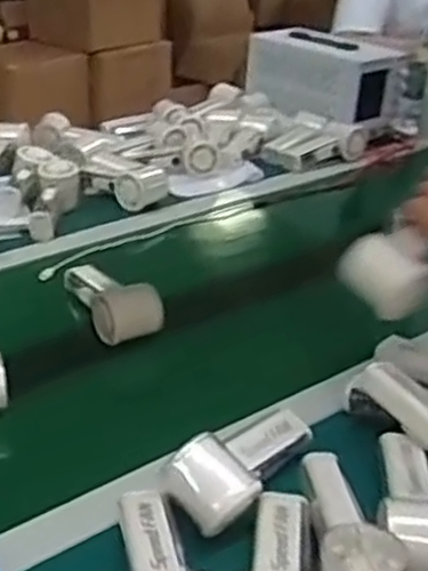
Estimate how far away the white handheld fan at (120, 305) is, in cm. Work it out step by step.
Opposite edges: (69, 293), (159, 293)
True size ~ 9.9 cm
Apparent size = 159 - 69 = 90 px
Focal length ~ 820 px
Depth = focal length * true size / apparent size = 820 * 9.9 / 90 = 90.2 cm
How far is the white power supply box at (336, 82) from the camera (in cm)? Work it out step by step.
Opposite edges: (250, 35), (407, 61)
True size ~ 28.4 cm
Apparent size = sqrt((407 - 250)**2 + (61 - 35)**2) = 159 px
Depth = focal length * true size / apparent size = 820 * 28.4 / 159 = 146.5 cm
